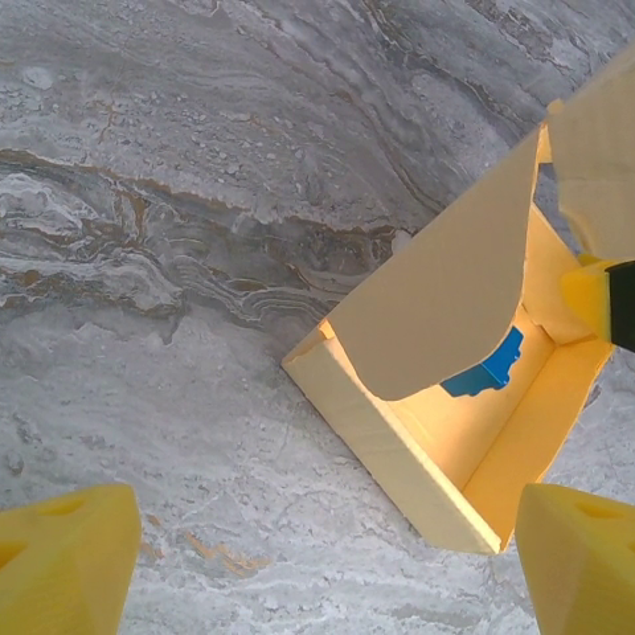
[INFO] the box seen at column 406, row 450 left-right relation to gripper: right
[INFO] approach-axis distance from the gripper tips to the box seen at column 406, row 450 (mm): 77
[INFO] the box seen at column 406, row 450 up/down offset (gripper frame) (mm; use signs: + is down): 50
